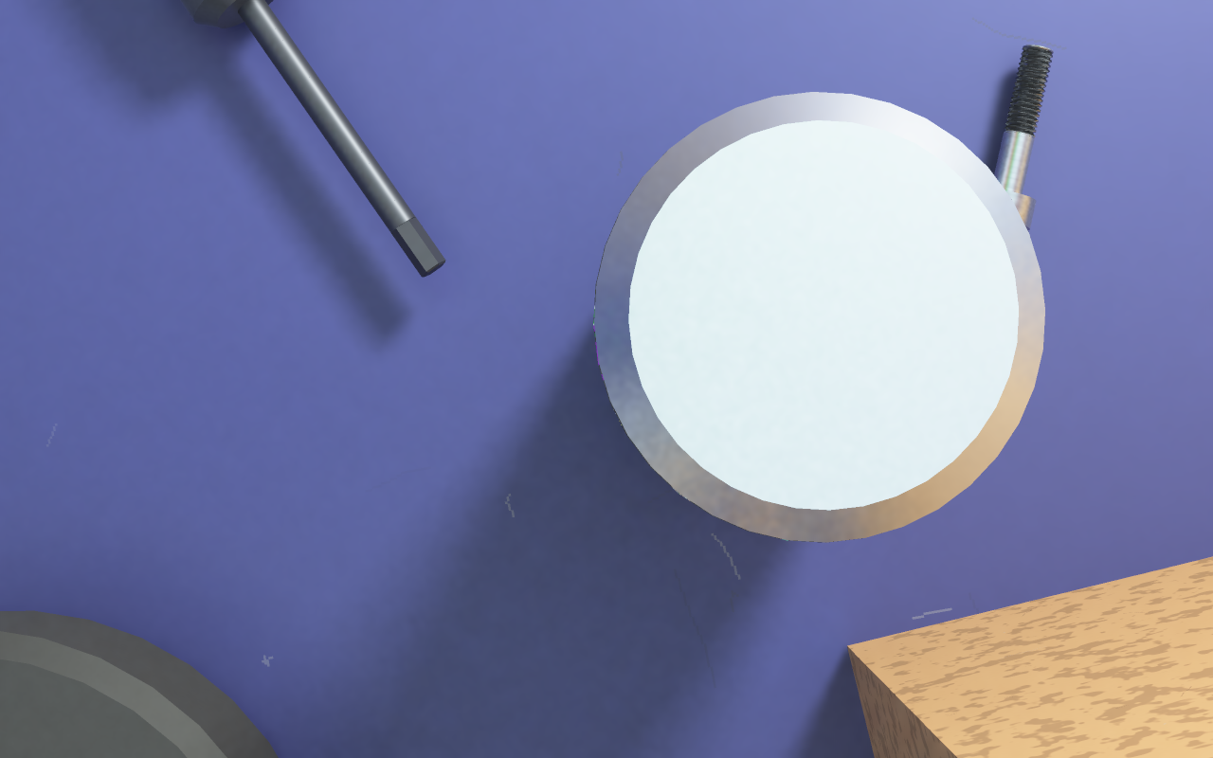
Q: distance from the can at (x=819, y=316) to the spot at pixel (x=632, y=224)? In m, please.
A: Around 0.024 m.
Q: Tell me the distance from the viewpoint to the can at (x=819, y=316). In m, please.
A: 0.205 m.
Q: Judge whether the bolt at (x=1022, y=127) lies more than 0.2 m away from the camera. True or false?
A: true
Q: distance the bolt at (x=1022, y=127) and the spot at pixel (x=753, y=370)
In m, please.
A: That's roughly 0.148 m.
Q: Depth reading at the spot at pixel (x=813, y=726)? In m, please.
A: Estimated at 0.338 m.
